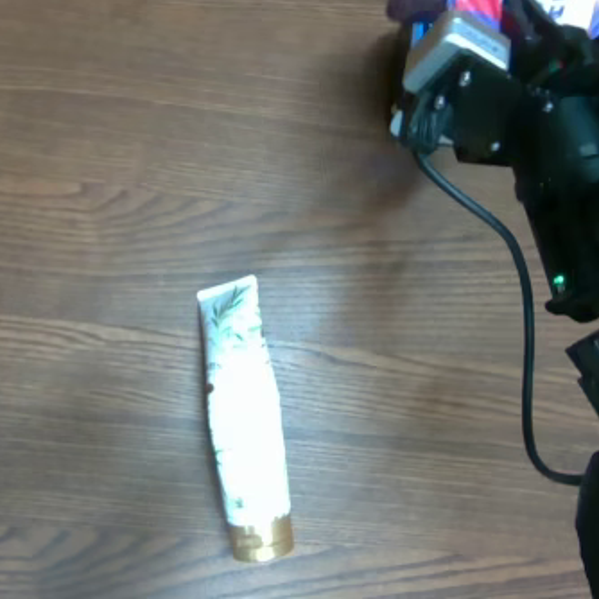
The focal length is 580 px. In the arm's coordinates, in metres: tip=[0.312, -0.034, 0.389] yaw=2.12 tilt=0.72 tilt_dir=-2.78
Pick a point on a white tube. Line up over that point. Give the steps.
White tube: pixel (244, 408)
Going straight down, the gripper lands at: (182, 437)
Error right in the picture ≈ 0.044 m
Error up in the picture ≈ 0.024 m
Picture right, in the arm's axes = (cos(yaw), sin(yaw)) = (cos(2.12), sin(2.12)) = (-0.522, 0.853)
Picture up, in the arm's axes = (-sin(yaw), cos(yaw)) = (-0.853, -0.522)
Move = error right × picture right + error up × picture up = 0.044 × (-0.522, 0.853) + 0.024 × (-0.853, -0.522) = (-0.043, 0.025) m
New position = tip + move = (0.312, -0.034) + (-0.043, 0.025) = (0.269, -0.009) m
Length of the move = √((-0.043)² + 0.025²) = 0.050 m
Lined up before the move (within 0.02 m)? 0.050 ≥ 0.02, so no
